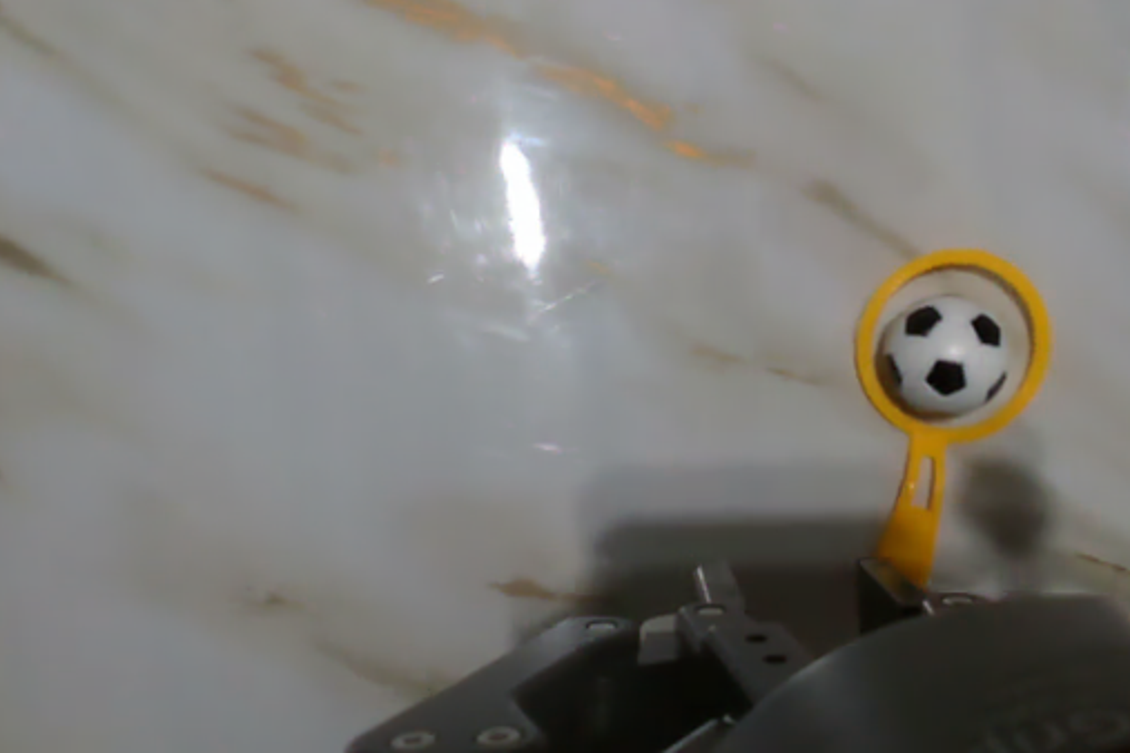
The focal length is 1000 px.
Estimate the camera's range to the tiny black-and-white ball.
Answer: 0.285 m.
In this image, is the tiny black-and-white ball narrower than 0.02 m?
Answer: No.
